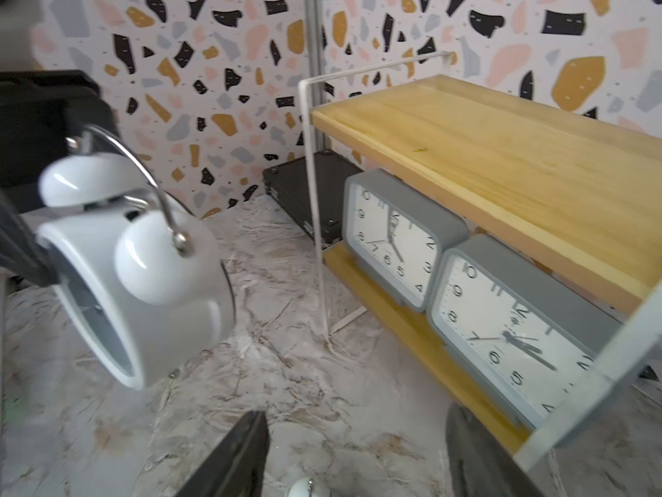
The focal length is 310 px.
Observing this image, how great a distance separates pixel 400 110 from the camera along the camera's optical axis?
0.29m

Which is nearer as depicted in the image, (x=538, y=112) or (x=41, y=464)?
(x=538, y=112)

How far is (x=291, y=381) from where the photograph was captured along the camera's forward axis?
46.4 cm

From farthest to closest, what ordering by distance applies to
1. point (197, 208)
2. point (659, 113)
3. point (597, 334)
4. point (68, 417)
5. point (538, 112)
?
1. point (197, 208)
2. point (68, 417)
3. point (659, 113)
4. point (538, 112)
5. point (597, 334)

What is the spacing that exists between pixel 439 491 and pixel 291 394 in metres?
0.21

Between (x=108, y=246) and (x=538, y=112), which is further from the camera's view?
(x=538, y=112)

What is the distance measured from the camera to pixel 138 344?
133 millimetres

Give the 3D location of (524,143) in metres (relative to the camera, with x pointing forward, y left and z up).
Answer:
(0.233, -0.153, 0.077)

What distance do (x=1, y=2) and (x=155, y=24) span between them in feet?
1.94

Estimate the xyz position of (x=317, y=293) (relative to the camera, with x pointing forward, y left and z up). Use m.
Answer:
(0.581, 0.022, -0.077)

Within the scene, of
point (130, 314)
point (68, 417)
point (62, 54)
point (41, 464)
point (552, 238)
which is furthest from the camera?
point (62, 54)

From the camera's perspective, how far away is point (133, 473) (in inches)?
15.59

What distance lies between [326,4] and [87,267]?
77.4 centimetres

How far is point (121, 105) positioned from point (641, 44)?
823mm

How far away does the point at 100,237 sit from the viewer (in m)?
0.13

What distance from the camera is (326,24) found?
2.373 feet

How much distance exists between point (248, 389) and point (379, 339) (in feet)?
0.68

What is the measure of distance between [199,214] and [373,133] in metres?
0.68

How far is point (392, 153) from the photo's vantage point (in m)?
0.23

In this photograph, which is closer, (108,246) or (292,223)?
(108,246)

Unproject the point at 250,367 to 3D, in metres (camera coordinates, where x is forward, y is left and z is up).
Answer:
(0.485, 0.119, -0.167)

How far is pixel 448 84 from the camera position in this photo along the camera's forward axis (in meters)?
0.35

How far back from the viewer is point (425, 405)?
423 mm
